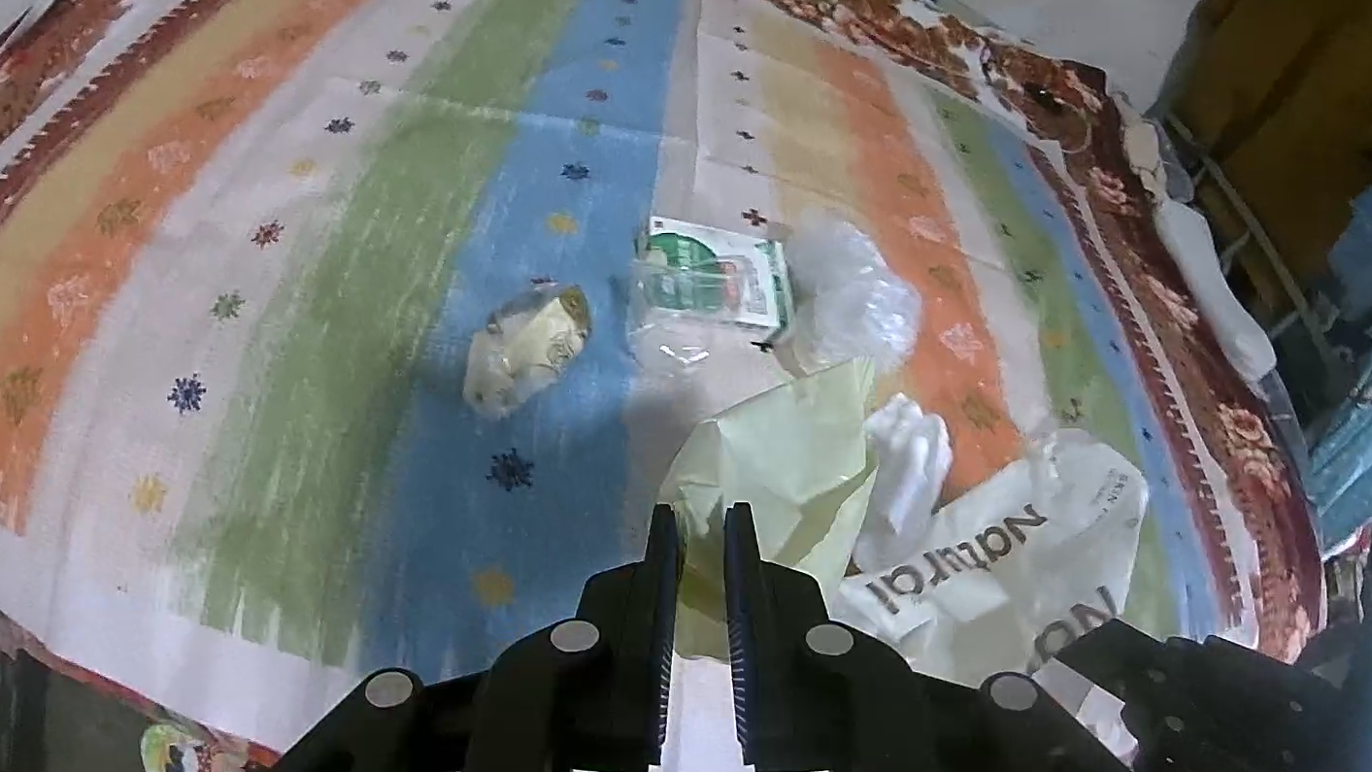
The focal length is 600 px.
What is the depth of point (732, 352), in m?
0.37
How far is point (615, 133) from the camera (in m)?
0.45
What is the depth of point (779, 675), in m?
0.07
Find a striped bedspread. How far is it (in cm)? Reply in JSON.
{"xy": [303, 285], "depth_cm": 28.8}
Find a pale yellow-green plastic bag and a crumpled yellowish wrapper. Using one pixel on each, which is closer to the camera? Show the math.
Pale yellow-green plastic bag: at (779, 459), depth: about 15.9 cm
Crumpled yellowish wrapper: at (526, 348), depth: about 28.5 cm
Comparison: 15.9 < 28.5
Closer: pale yellow-green plastic bag
